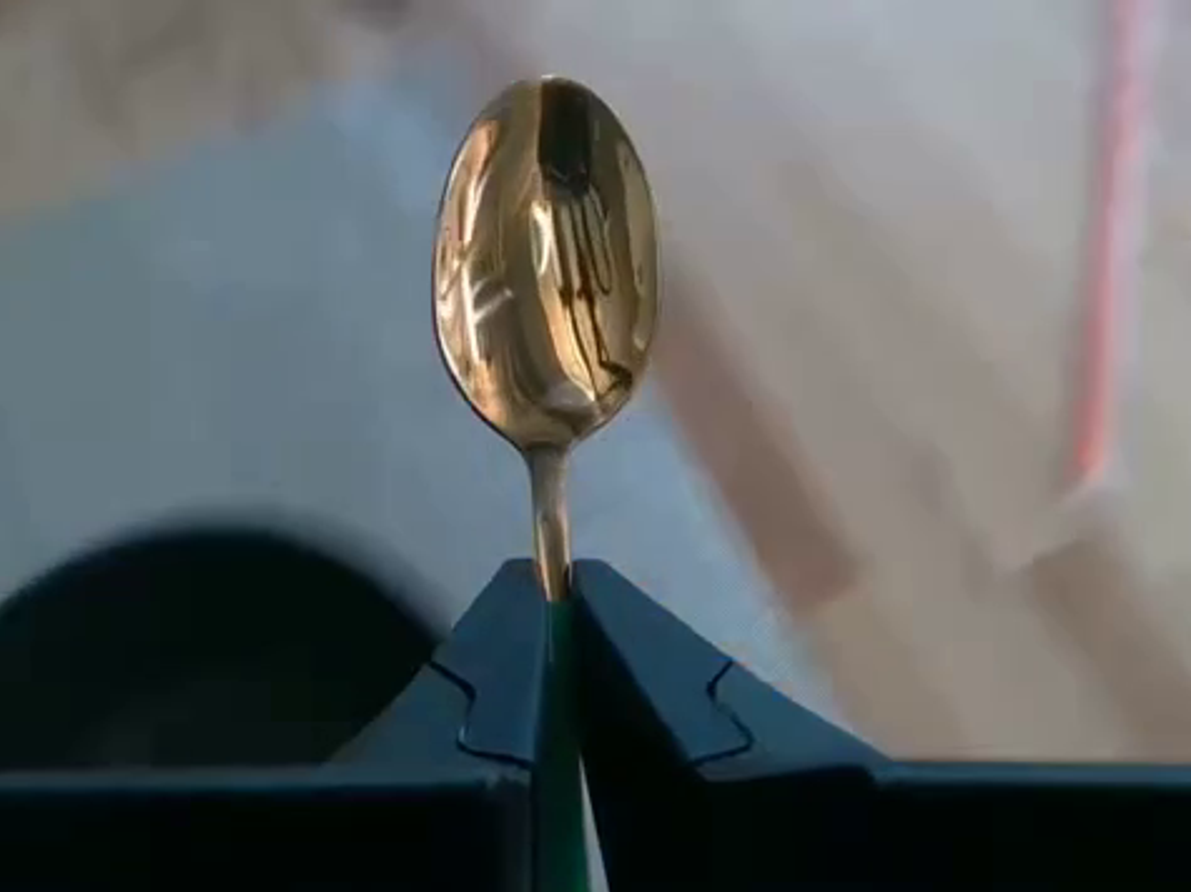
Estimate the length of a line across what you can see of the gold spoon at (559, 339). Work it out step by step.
True size ≈ 3.1 cm
Edge pixels: (437, 339), (650, 339)
Apparent size = 650 - 437 = 213 px
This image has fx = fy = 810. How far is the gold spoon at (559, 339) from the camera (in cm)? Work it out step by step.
Distance = focal length · true size / apparent size = 810 · 3.1 / 213 = 11.8 cm
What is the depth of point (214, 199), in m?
0.334
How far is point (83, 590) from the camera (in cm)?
20.8
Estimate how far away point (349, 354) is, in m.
0.307
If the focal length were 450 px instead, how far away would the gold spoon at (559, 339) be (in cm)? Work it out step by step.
Distance = focal length · true size / apparent size = 450 · 3.1 / 213 = 6.5 cm
